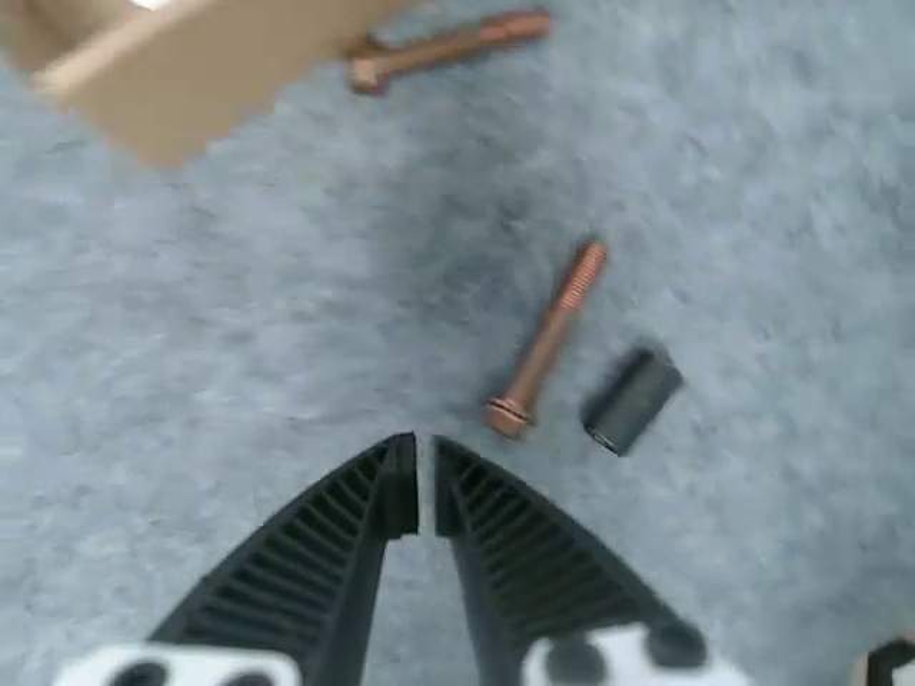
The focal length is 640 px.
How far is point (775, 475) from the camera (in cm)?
23.1
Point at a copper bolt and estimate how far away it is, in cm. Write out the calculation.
Location: (509, 413)
Opposite edges: (498, 430), (606, 251)
Span in pixels = sqrt((606 - 498)^2 + (430 - 251)^2) = 209 px
Physical span: about 7.5 cm
Depth = focal length * physical span / span in pixels = 640 * 7.5 / 209 = 23.0 cm
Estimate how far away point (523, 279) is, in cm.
23.1
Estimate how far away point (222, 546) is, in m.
0.221
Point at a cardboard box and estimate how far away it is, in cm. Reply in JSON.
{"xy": [166, 77], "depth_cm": 18.6}
